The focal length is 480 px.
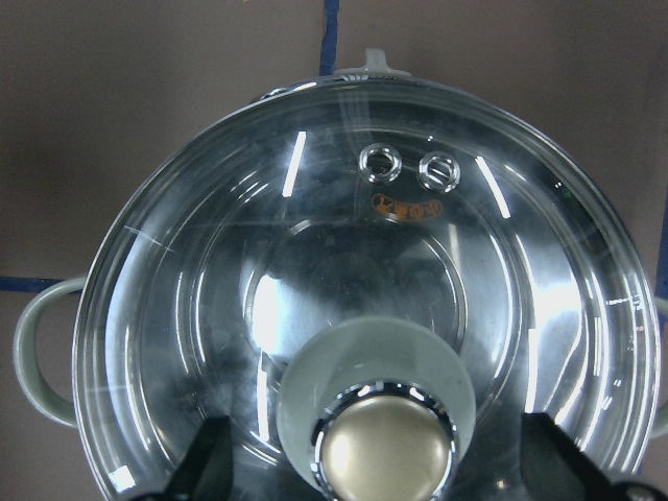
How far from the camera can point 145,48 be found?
30.8cm

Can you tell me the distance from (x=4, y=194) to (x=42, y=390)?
0.563ft

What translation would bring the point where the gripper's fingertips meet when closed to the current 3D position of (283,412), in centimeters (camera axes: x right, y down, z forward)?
(-3.0, -0.3, 0.6)

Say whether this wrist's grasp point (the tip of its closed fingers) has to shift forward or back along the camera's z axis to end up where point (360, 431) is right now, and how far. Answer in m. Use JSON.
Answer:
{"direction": "back", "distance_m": 0.020}

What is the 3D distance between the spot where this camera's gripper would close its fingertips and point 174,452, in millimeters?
103

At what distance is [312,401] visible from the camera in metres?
0.155

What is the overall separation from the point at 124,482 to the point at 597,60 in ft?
1.174

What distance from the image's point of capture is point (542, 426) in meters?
0.133

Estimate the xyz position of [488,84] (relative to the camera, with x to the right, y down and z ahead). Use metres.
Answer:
(0.097, -0.107, 0.315)

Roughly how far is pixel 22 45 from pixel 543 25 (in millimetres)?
336

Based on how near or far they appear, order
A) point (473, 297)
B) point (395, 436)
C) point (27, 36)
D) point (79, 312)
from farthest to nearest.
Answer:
point (27, 36), point (473, 297), point (79, 312), point (395, 436)

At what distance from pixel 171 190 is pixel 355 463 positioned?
0.123 meters

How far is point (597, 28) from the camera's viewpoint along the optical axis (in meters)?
0.312

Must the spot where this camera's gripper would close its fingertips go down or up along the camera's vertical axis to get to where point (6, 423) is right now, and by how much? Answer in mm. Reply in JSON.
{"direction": "down", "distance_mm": 64}

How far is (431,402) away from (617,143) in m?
0.265

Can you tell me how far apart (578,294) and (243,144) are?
15.4 cm

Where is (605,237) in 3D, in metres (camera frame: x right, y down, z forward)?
(0.107, -0.004, 0.194)

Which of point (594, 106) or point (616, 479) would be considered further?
point (594, 106)

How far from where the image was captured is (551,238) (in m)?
0.205

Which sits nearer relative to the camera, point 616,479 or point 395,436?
point 395,436

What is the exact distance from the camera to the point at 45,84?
1.017 ft

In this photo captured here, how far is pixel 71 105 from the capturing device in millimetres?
312

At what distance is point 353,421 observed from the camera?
0.139m

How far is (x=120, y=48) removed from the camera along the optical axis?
0.308 metres

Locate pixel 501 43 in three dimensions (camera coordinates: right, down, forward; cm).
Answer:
(10.4, -13.2, 31.2)

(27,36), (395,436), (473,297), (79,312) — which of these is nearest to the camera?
(395,436)

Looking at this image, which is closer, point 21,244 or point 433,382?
point 433,382
